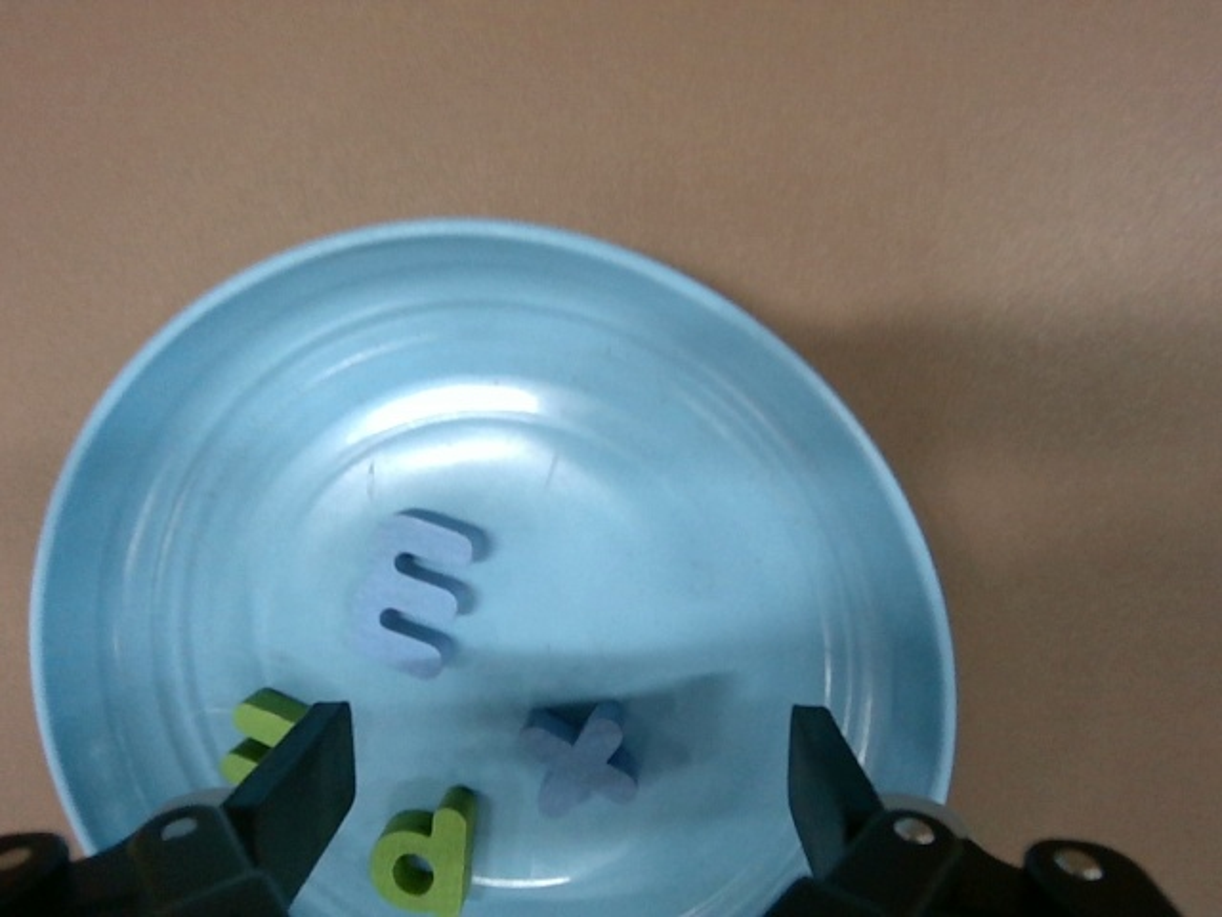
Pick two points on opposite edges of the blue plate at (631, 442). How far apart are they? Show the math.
Actual size: about 18.7 cm
Edges: (35, 569), (932, 569)
Size in the image = 932 - 35 = 897 px
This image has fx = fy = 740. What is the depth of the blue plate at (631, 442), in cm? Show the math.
Depth = focal length * actual size / size in the image = 740 * 18.7 / 897 = 15.4 cm
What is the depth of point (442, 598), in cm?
16.8
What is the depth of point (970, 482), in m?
0.16
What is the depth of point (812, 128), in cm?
15.6
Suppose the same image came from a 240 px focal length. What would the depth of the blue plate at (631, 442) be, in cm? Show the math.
Depth = focal length * actual size / size in the image = 240 * 18.7 / 897 = 5.0 cm
